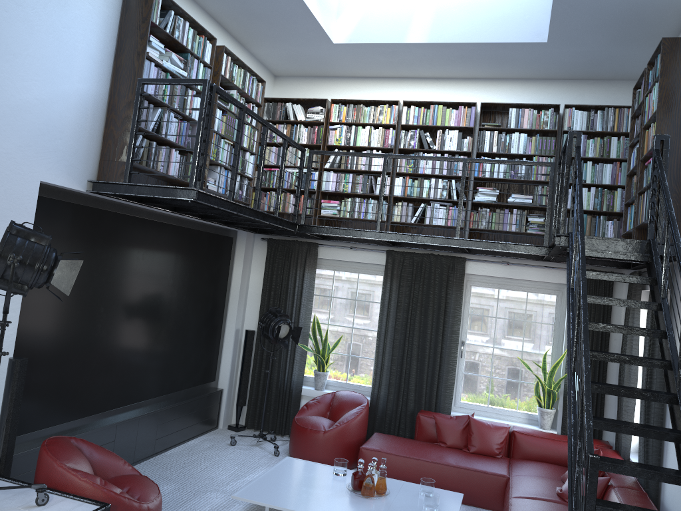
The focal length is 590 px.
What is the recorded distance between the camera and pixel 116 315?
5265mm

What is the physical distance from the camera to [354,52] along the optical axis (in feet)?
21.8

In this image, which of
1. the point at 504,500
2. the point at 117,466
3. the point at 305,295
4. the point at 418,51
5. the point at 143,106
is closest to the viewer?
the point at 117,466

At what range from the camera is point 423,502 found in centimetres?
482

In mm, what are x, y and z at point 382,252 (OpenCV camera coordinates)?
(503, 250, 7138)

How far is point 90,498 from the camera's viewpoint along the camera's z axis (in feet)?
11.8

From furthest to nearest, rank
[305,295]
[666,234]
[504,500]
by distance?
[305,295] → [504,500] → [666,234]

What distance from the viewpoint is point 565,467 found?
5904 mm

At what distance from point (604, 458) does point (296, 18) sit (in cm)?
474

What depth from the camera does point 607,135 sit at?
641cm

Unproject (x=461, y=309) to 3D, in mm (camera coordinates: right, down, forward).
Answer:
(1392, 893, 6758)

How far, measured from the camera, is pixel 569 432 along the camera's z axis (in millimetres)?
3413

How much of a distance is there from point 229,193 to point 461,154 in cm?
304

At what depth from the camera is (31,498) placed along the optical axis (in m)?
3.40

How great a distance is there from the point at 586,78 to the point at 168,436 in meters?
6.00

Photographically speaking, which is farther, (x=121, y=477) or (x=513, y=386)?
(x=513, y=386)

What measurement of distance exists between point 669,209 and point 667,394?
49.2 inches

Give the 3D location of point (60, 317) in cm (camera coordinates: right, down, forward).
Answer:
(-220, 67, 462)

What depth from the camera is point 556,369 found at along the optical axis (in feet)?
20.5

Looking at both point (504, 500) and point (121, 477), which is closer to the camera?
point (121, 477)

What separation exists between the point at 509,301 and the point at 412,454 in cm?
211

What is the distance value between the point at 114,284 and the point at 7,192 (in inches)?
59.1

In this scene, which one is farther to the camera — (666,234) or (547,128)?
(547,128)
